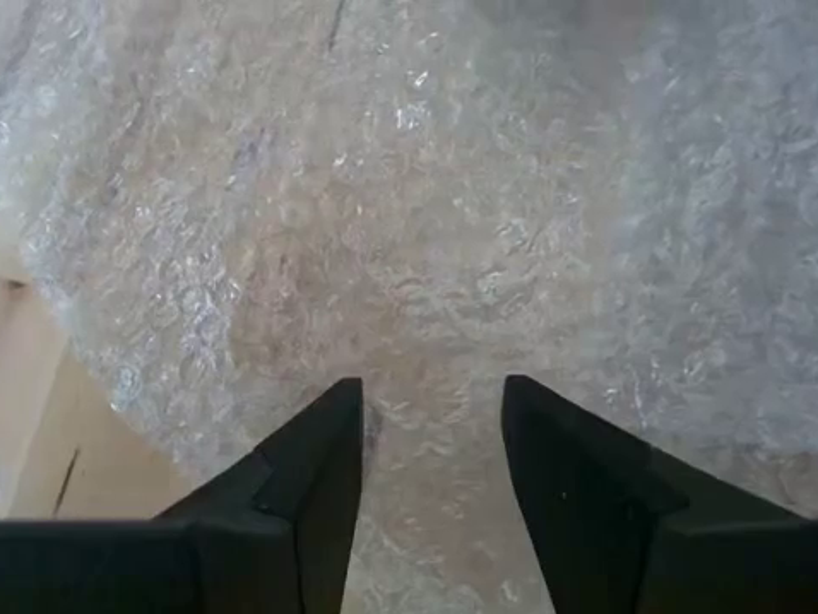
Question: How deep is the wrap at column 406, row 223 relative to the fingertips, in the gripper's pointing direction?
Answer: 39 millimeters.

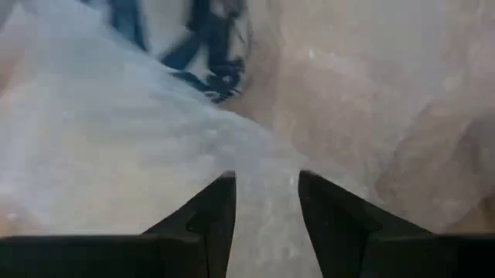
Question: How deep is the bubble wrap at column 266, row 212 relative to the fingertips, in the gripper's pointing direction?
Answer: 37 millimeters.

